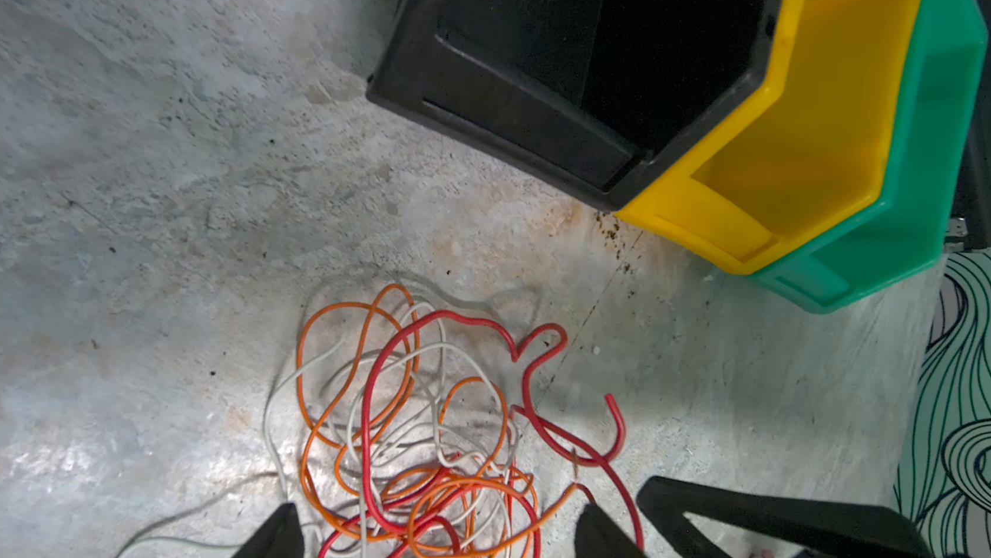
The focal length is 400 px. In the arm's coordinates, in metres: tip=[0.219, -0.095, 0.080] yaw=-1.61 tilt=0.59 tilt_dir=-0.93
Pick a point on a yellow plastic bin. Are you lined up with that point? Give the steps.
Yellow plastic bin: at (770, 184)
Spot straight below the gripper: (369, 438)
Error right in the image ≈ 0.234 m
Error up in the image ≈ 0.094 m
Image right, in the arm's axes = (cos(yaw), sin(yaw)) = (cos(-1.61), sin(-1.61)) = (-0.039, -0.999)
Image up, in the arm's axes = (-sin(yaw), cos(yaw)) = (0.999, -0.039)
Move = error right * image right + error up * image up = 0.234 * (-0.039, -0.999) + 0.094 * (0.999, -0.039) = (0.085, -0.237) m
Goal = tip + move = (0.219, -0.095) + (0.085, -0.237) = (0.304, -0.332) m
Distance to move = sqrt(0.085^2 + (-0.237)^2) = 0.252 m
Lined up (within 0.02 m)? 0.252 >= 0.02, so no
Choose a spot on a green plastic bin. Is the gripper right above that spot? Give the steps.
Green plastic bin: at (888, 241)
Spot straight below the gripper: (369, 438)
Error right in the image ≈ 0.353 m
Error up in the image ≈ 0.065 m
Image right, in the arm's axes = (cos(yaw), sin(yaw)) = (cos(-1.61), sin(-1.61)) = (-0.039, -0.999)
Image up, in the arm's axes = (-sin(yaw), cos(yaw)) = (0.999, -0.039)
Move = error right * image right + error up * image up = 0.353 * (-0.039, -0.999) + 0.065 * (0.999, -0.039) = (0.051, -0.355) m
Goal = tip + move = (0.219, -0.095) + (0.051, -0.355) = (0.270, -0.450) m
Distance to move = sqrt(0.051^2 + (-0.355)^2) = 0.359 m
Lined up (within 0.02 m)? 0.359 >= 0.02, so no
